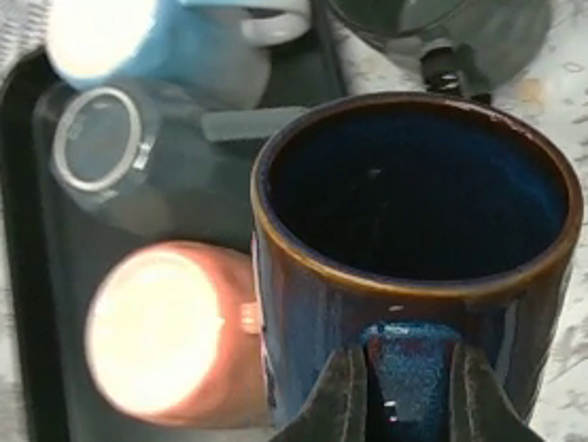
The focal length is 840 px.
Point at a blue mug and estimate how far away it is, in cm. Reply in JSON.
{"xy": [134, 13], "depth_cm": 40.4}
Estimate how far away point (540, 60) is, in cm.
41.6
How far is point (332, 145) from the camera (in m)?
0.18
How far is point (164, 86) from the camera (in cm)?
38.4
